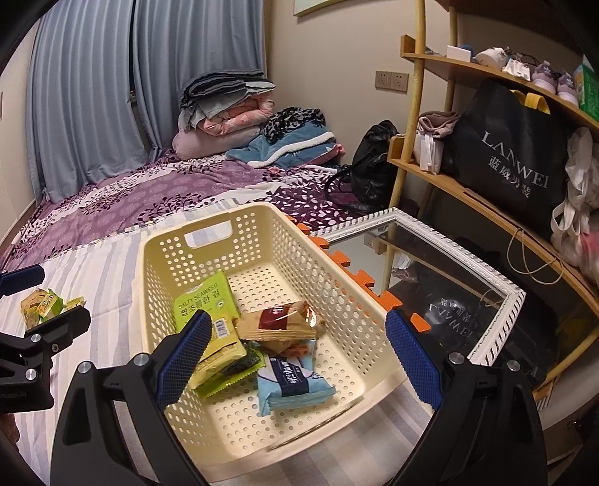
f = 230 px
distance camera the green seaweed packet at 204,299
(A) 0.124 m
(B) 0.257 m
B

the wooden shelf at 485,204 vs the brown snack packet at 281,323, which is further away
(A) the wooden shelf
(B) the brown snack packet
A

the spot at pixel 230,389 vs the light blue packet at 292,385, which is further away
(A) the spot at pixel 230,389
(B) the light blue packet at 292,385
A

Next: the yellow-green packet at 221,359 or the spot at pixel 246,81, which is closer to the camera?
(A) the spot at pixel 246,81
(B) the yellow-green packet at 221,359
B

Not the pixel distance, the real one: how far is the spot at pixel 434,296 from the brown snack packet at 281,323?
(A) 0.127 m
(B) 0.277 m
B

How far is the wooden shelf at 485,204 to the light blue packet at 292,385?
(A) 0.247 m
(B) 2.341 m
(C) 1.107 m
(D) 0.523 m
D

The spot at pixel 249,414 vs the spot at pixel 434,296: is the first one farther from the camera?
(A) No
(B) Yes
A

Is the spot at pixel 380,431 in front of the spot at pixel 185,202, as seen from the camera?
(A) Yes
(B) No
A

